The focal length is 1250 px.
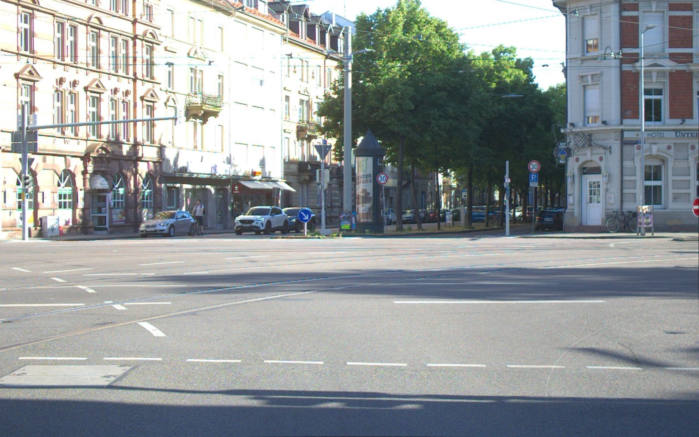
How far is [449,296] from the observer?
17.9 m

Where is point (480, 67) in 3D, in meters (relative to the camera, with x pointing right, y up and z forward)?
(7.50, 8.22, 70.25)

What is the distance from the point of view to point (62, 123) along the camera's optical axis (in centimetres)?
5825

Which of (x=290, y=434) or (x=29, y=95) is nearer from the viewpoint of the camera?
(x=290, y=434)

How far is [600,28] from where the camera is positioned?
5888 centimetres

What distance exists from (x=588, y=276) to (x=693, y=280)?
1.88m

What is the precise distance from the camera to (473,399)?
916cm

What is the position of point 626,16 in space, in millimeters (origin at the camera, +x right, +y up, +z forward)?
(12841, 9060, 57468)

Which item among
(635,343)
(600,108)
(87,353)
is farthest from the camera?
(600,108)

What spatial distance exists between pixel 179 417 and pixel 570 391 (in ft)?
10.2

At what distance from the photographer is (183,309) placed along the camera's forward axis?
1563cm

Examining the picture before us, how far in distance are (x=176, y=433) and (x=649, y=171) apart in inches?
2047

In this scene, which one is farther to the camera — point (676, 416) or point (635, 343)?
point (635, 343)

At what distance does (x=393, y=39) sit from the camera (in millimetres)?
68273

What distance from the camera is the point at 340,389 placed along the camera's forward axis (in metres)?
9.57

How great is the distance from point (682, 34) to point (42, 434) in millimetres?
53570

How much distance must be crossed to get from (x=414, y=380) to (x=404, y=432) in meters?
2.12

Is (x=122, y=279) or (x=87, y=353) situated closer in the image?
(x=87, y=353)

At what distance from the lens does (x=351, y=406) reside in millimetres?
8782

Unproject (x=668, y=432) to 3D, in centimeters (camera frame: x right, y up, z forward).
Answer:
(210, -142, 815)

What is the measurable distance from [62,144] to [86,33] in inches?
271

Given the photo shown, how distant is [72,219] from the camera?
216 feet

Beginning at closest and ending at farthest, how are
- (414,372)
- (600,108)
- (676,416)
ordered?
(676,416), (414,372), (600,108)
